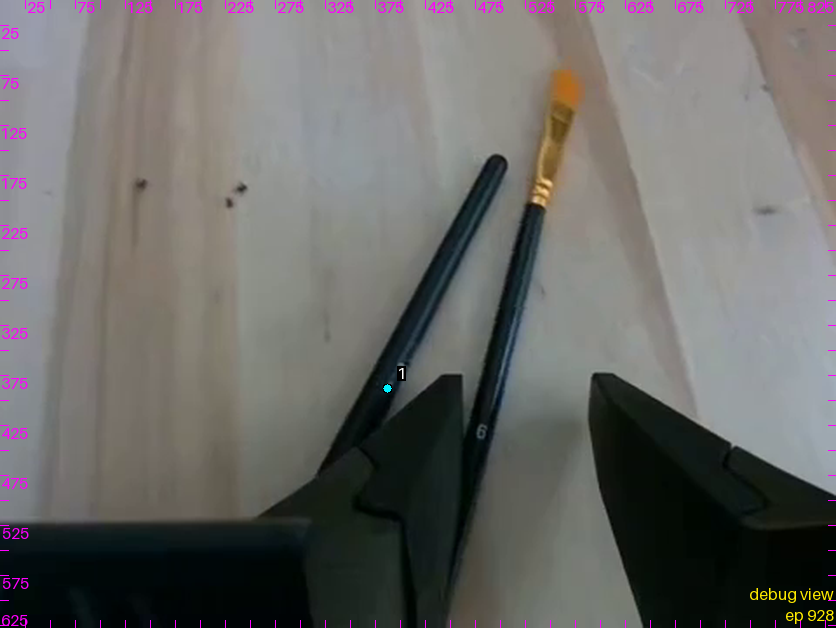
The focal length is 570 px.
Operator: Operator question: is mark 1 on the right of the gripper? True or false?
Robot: false
